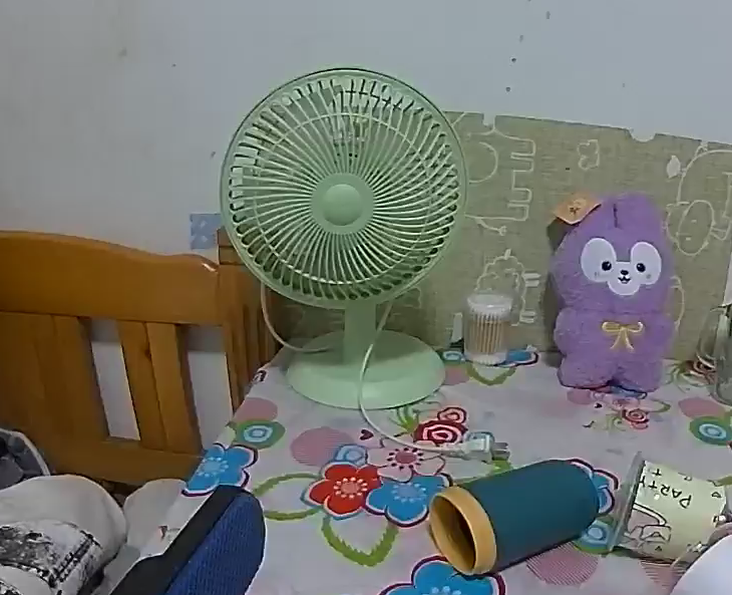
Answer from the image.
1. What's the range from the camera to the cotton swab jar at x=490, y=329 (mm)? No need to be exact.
699 mm
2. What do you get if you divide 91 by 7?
Dividing 91 by 7 gives 13.
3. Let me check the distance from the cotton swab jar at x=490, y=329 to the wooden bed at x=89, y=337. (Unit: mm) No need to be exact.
563 mm
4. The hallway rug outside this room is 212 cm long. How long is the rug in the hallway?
The hallway rug is 212 cm long.
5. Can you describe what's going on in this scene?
A table with a colorful floral cloth holds a light green fan, a purple plush toy, a clear container of cotton swabs and a couple of cups that have been tipped over. A wooden headboard or bench back stands to the left, and a greenish panel with white animal outlines is behind the table.
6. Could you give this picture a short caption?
A pale green fan and a purple plush toy share a table with a flowery cloth.
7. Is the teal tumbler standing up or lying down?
Lying on its side
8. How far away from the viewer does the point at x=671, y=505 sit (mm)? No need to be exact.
354 mm
